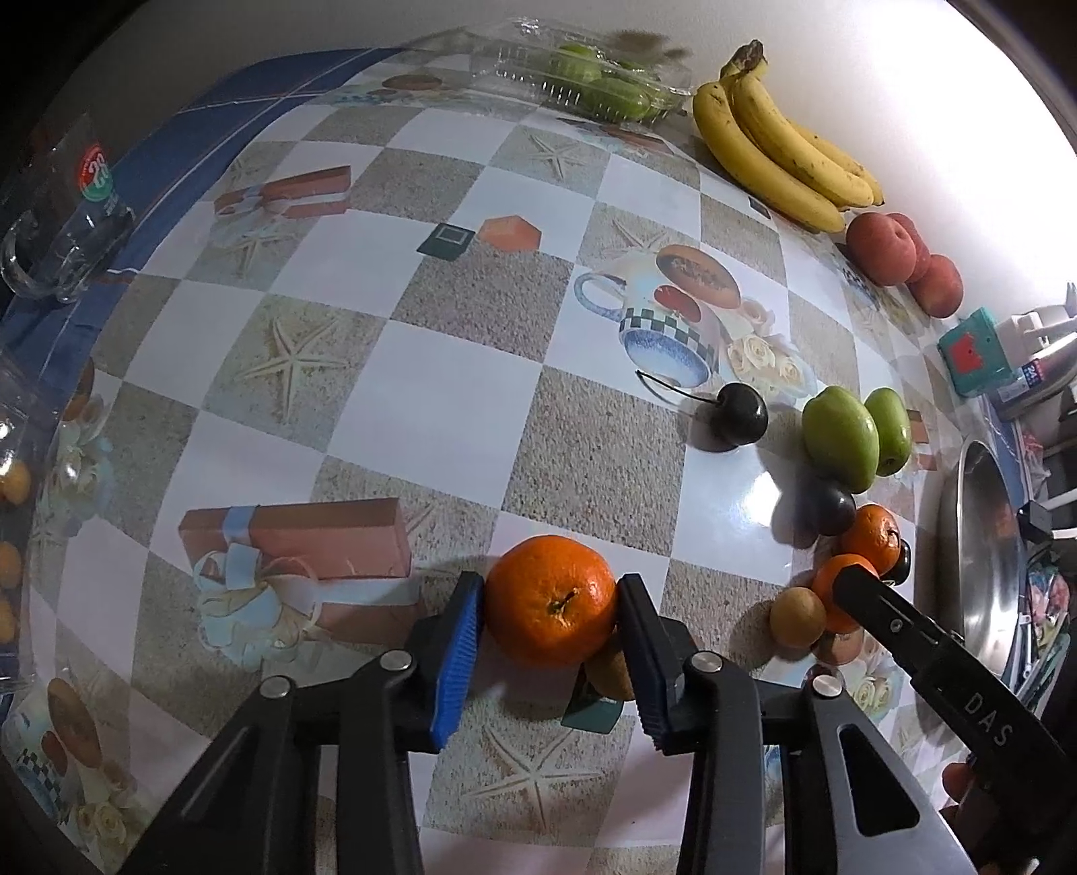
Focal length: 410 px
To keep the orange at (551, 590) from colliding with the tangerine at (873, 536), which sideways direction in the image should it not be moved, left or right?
Right.
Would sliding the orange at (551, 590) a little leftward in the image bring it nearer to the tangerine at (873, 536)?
No.
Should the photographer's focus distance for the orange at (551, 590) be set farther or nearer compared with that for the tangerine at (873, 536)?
Nearer.
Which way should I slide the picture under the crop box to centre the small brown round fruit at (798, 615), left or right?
Left.
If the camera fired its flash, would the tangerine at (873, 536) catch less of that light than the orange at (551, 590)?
Yes.
